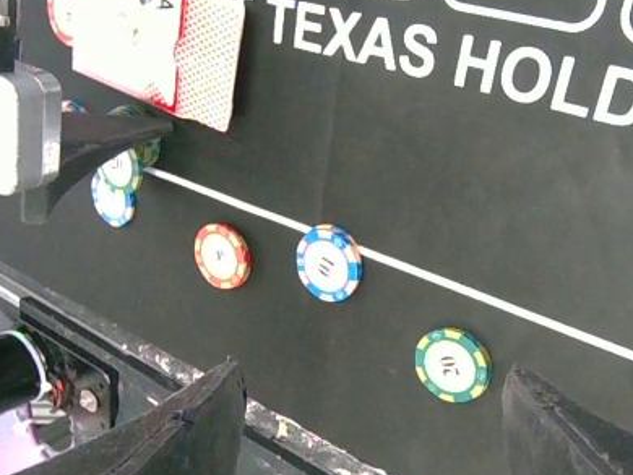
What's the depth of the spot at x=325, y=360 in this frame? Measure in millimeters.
It's about 376 millimeters away.
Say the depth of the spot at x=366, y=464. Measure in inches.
15.0 inches.
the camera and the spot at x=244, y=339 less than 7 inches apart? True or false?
False
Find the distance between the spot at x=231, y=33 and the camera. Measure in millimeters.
336 millimeters or so.
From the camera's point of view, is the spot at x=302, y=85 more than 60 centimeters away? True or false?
False
